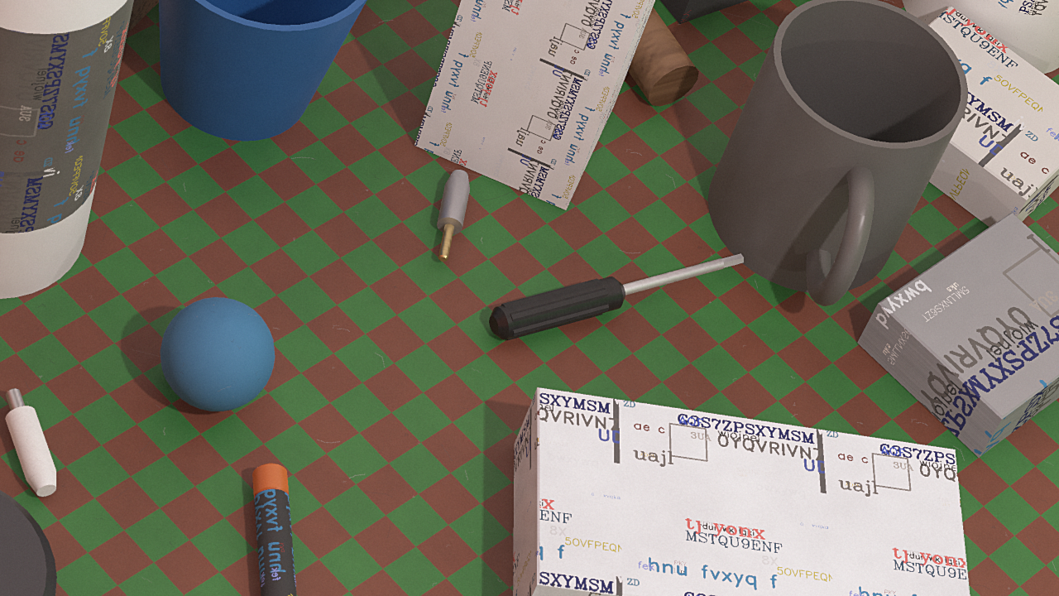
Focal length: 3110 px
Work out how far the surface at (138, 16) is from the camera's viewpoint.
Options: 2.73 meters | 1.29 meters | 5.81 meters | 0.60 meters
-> 1.29 meters
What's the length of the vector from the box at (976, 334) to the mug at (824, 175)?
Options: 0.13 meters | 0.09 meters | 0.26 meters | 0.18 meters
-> 0.09 meters
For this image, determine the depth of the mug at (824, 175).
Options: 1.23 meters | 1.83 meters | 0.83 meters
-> 1.23 meters
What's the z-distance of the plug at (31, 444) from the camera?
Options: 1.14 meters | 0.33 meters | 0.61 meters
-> 1.14 meters
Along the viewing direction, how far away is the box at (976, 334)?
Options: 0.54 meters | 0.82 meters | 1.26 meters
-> 1.26 meters
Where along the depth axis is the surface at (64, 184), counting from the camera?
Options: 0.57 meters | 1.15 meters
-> 1.15 meters
